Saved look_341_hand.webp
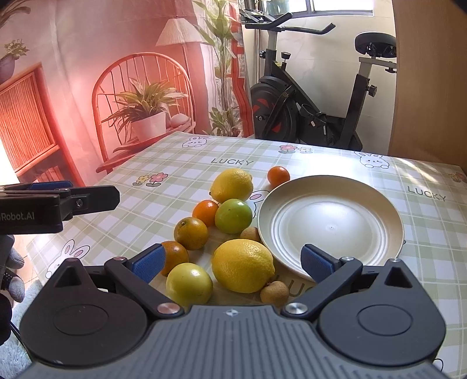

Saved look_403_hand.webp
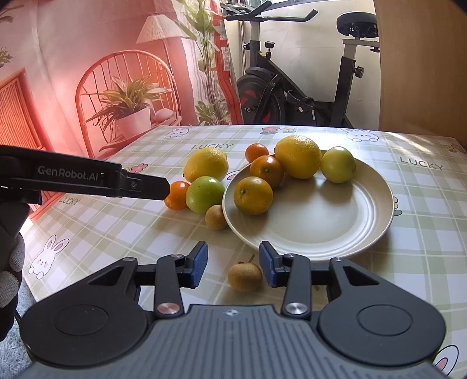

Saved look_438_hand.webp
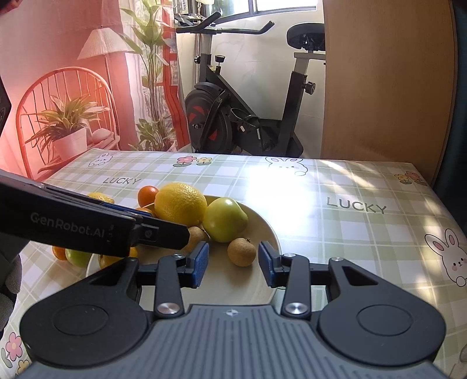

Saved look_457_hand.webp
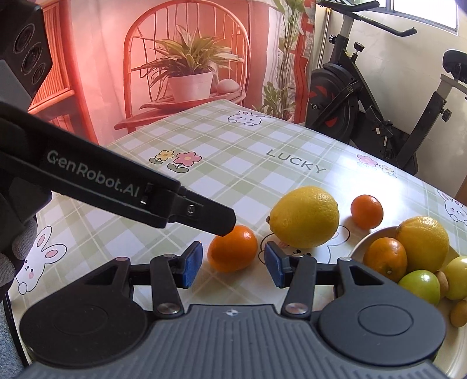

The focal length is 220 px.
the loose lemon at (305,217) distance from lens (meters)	0.162
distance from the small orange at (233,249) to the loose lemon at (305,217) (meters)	0.060
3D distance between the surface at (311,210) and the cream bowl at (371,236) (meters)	0.067
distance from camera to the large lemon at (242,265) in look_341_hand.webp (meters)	0.189
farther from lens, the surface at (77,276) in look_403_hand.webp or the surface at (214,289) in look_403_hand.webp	surface at (77,276) in look_403_hand.webp
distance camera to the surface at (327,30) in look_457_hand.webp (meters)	1.011
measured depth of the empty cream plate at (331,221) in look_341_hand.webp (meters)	0.266
